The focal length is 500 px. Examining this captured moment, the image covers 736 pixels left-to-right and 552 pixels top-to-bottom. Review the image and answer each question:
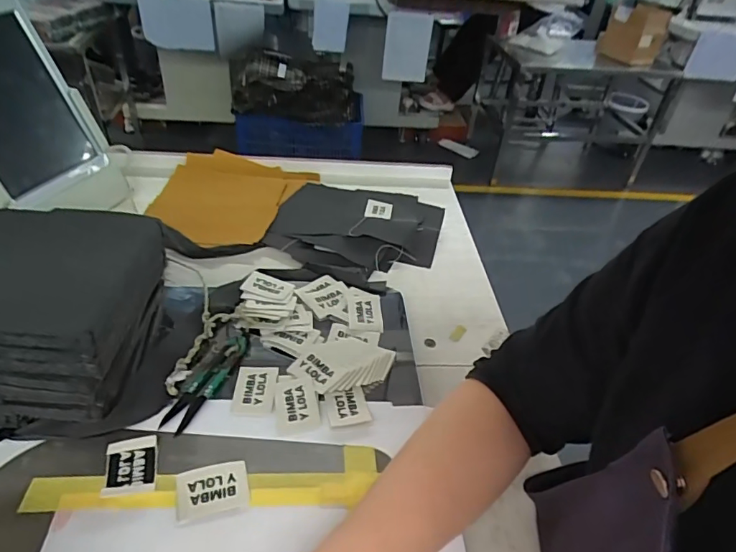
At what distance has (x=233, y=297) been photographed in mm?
505

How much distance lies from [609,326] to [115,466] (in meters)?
0.348

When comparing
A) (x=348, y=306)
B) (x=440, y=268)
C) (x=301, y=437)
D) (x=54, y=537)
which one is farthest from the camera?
(x=440, y=268)

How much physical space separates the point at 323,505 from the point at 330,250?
1.032ft

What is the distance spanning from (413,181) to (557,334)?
0.503m

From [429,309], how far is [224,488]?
0.941 feet

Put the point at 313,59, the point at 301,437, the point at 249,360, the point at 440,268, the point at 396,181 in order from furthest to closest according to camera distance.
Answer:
the point at 313,59 → the point at 396,181 → the point at 440,268 → the point at 249,360 → the point at 301,437

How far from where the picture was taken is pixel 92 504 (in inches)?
13.44

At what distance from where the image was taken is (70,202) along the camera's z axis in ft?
1.858

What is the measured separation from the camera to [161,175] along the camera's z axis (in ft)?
2.305

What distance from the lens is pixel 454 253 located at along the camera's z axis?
25.52 inches

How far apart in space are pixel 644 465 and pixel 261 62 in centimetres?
203.7

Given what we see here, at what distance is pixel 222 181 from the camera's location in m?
0.699

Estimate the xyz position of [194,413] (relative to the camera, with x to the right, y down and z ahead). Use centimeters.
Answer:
(-14.1, 11.2, 40.5)

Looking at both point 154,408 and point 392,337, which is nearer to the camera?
point 154,408

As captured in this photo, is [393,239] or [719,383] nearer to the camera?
[719,383]

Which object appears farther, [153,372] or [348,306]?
[348,306]

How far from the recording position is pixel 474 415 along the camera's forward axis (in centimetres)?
35.5

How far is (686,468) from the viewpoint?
21.2 centimetres

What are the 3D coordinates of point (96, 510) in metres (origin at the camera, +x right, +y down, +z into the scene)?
(-0.185, 0.160, 0.340)

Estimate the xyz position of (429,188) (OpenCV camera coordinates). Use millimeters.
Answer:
(95, -137, 776)

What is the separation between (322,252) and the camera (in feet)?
1.956

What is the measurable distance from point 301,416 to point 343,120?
198.0cm
